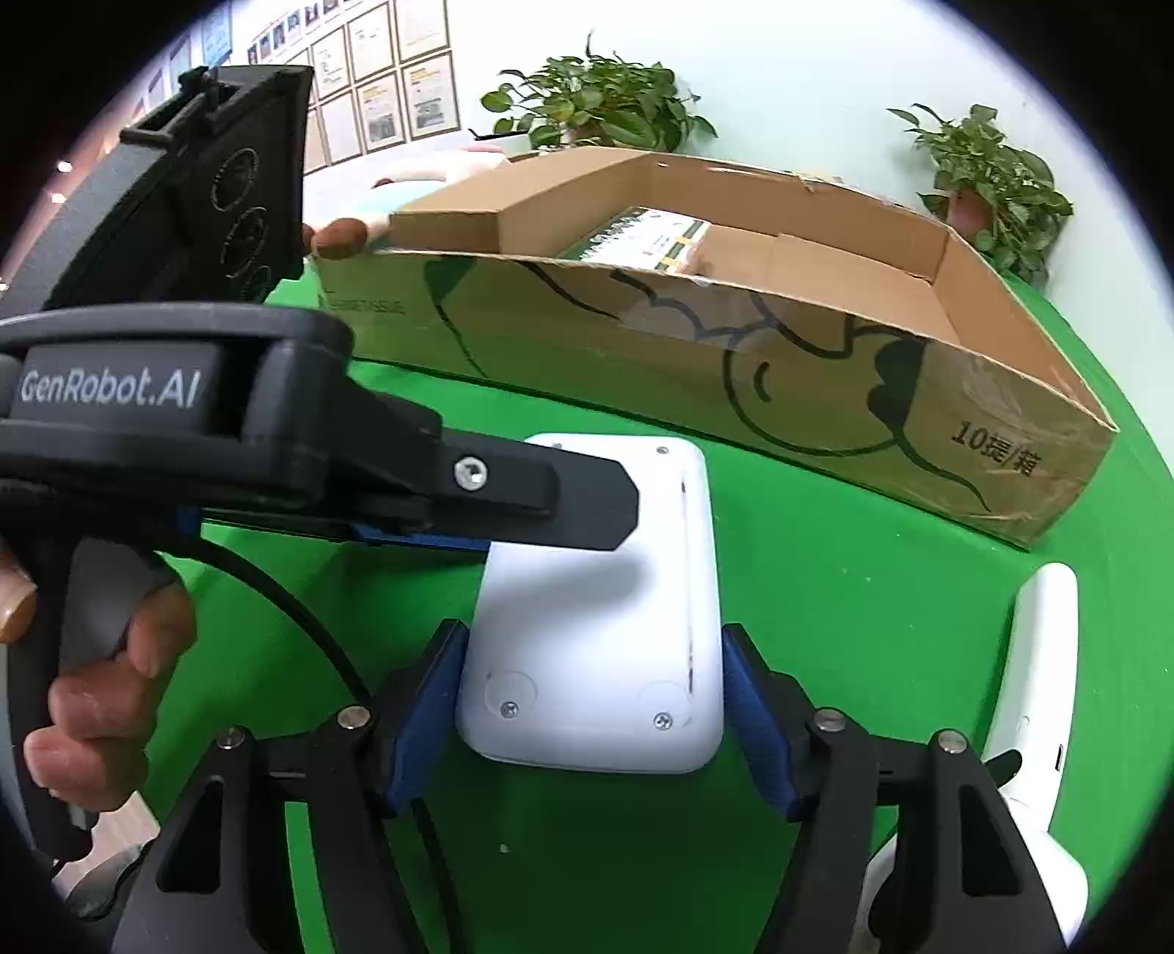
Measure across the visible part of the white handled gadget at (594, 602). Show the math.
Real size ≈ 6.5 cm
Edges: (478, 599), (718, 607)
Apparent size = √((718 − 478)² + (607 − 599)²) = 240 px
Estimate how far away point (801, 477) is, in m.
0.162
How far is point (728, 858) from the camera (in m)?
0.086
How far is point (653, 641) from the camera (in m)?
0.110
